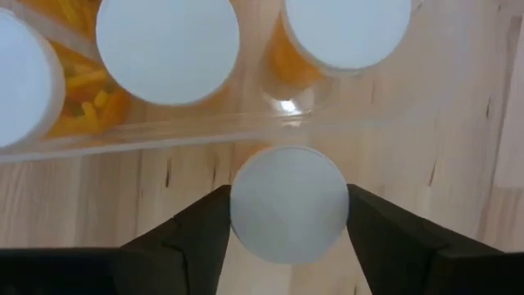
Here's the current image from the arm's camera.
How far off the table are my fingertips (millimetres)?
Approx. 54 millimeters
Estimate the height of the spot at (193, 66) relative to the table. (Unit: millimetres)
Approx. 70 millimeters
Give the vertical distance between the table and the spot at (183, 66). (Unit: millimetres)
Approx. 70 millimeters
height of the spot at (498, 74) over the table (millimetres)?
Approx. 0 millimeters
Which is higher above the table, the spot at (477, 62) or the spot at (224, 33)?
The spot at (224, 33)
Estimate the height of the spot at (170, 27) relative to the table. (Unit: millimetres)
Approx. 70 millimeters
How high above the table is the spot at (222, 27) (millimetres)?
Approx. 70 millimeters
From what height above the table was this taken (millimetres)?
Approx. 160 millimeters
